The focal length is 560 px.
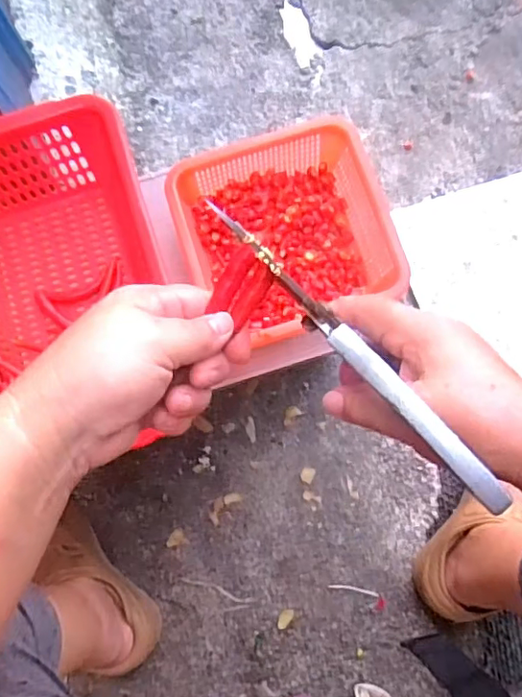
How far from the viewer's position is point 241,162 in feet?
1.706

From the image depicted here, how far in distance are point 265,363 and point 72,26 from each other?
0.610 m

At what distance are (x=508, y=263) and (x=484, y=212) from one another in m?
0.080

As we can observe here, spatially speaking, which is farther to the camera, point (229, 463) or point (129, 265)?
point (229, 463)

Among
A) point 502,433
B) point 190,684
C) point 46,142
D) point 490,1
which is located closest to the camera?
point 502,433

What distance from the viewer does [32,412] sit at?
232 millimetres

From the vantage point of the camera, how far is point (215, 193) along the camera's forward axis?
0.520 metres

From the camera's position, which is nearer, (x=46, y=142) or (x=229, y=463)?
(x=46, y=142)

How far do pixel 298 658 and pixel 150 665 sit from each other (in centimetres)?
17.7

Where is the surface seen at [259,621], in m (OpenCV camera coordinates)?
(-0.002, 0.327, 0.670)

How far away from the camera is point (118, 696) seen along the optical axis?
25.84 inches

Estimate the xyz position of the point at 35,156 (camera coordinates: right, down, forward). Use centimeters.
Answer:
(-20.1, -17.0, 49.8)

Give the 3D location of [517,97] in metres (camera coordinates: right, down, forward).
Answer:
(0.384, -0.375, 0.837)

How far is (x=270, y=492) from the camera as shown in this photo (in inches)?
27.61

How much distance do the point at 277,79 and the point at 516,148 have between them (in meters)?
0.362

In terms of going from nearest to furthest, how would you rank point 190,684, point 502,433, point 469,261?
1. point 502,433
2. point 190,684
3. point 469,261

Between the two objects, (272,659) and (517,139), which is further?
(517,139)

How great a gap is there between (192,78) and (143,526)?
63.4 cm

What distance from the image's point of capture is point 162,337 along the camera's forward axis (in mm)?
256

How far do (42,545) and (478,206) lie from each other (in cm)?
72.0

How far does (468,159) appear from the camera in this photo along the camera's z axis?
31.75 inches

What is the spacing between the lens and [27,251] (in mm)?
537

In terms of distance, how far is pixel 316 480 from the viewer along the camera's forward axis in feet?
2.301
